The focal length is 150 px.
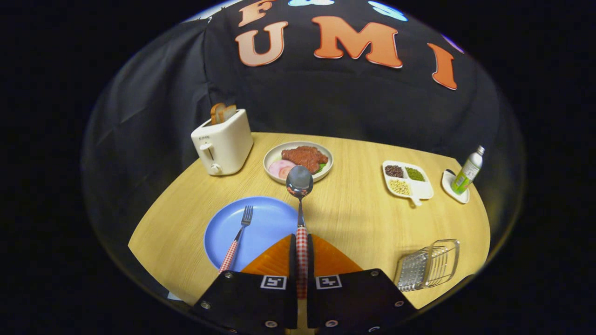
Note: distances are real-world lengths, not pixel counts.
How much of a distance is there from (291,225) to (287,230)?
1.4cm

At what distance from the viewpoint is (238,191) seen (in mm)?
388

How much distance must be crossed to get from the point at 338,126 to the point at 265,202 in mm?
549

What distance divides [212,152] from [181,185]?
0.682ft

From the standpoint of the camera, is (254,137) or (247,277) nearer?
(247,277)

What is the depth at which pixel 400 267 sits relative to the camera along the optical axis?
17.9 cm

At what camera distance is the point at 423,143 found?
0.557 m

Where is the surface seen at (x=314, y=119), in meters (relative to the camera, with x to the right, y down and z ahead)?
(0.057, -0.303, 0.704)

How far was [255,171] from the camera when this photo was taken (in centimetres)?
46.0

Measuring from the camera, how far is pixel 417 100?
16.93 inches

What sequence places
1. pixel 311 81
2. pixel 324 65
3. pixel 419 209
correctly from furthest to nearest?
pixel 311 81
pixel 324 65
pixel 419 209

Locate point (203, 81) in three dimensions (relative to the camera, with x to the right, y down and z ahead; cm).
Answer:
(-59.4, -63.9, 59.9)

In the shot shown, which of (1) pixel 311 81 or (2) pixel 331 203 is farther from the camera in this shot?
(1) pixel 311 81

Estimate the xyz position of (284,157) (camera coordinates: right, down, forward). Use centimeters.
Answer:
(-5.8, -6.1, 47.9)

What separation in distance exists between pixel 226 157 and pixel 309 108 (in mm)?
477

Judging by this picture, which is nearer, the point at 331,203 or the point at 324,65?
the point at 331,203

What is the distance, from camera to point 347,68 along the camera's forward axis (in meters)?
0.453

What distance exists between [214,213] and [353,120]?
0.671 metres

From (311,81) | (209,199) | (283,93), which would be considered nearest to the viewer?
(209,199)

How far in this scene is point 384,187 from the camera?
1.226 feet

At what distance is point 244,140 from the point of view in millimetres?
479

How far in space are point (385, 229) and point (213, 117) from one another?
0.567 metres

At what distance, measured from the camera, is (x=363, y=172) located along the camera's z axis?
1.416ft
